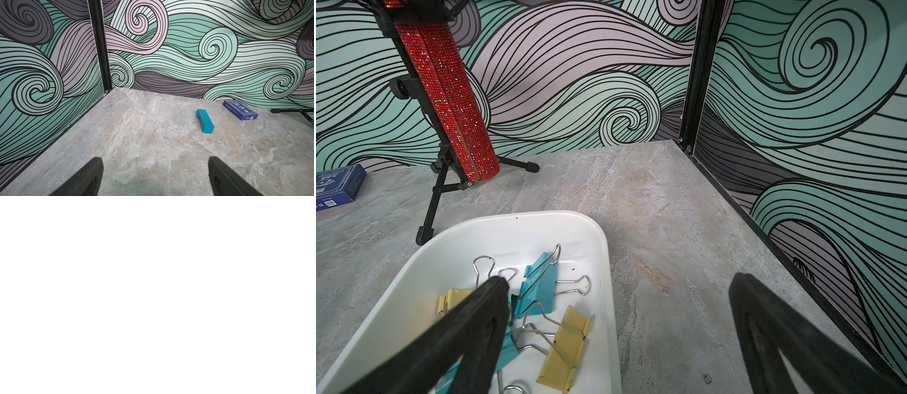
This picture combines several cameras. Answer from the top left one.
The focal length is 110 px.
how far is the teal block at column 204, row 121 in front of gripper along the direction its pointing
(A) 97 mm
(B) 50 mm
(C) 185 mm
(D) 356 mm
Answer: C
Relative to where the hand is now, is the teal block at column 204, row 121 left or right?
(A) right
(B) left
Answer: A
